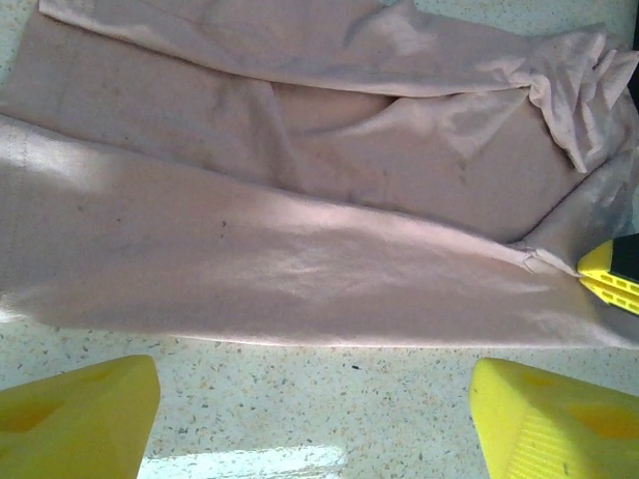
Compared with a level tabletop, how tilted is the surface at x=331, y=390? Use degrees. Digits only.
0

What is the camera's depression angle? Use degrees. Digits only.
62

